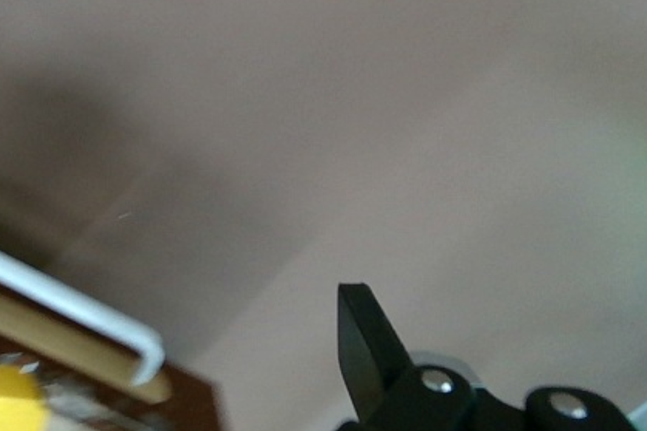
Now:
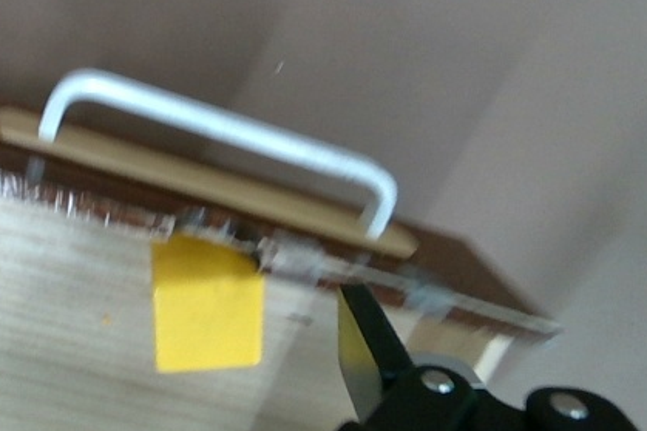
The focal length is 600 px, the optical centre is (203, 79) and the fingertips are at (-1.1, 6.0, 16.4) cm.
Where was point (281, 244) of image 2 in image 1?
[65, 389]
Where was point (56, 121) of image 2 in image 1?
out of view
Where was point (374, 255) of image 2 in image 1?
[131, 401]
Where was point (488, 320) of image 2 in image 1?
out of view
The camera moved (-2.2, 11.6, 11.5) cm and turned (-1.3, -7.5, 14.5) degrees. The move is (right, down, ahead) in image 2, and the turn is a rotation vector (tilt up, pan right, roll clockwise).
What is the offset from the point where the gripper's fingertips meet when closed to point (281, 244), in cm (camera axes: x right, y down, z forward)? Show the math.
Same point in image 1: (65, 389)
Lens distortion: small
Without the rotation = (65, 389) rotated by (1.3, 7.5, -14.5) degrees = (224, 383)
Shift in y = 383 - 244 = 139 px
Pixels from centre = 383 - 79 = 304 px
Depth = (focal length * move down - pixels from centre * move ahead) / shift = (600 * 11.6 - 304 * 11.5) / 139 = (6960 - 3496) / 139 = 3464 / 139 = 24.9 cm
Right of the camera = (x - centre x) * depth / focal length = (281 - 203) * 24.9 / 600 = 3.2 cm
Down from the camera = (y - centre y) * depth / focal length = (244 - 79) * 24.9 / 600 = 6.8 cm
From the fingertips = (right, down, depth) - fingertips = (3.2, 6.8, 24.9) - (-1.1, 6.0, 16.4) = (4.3, 0.8, 8.5) cm
Is that point where the fingertips would close? no
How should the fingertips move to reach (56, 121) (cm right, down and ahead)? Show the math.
Same point in image 1: out of view, so can't triangulate
Estimated depth ~ 24.9 cm
Right of the camera = (x - centre x) * depth / focal length = (56 - 203) * 24.9 / 600 = -6.1 cm
Down from the camera = (y - centre y) * depth / focal length = (121 - 79) * 24.9 / 600 = 1.7 cm
From the fingertips = (right, down, depth) - fingertips = (-6.1, 1.7, 24.9) - (-1.1, 6.0, 16.4) = (-5.0, -4.3, 8.5) cm
Is that point where the fingertips would close? no
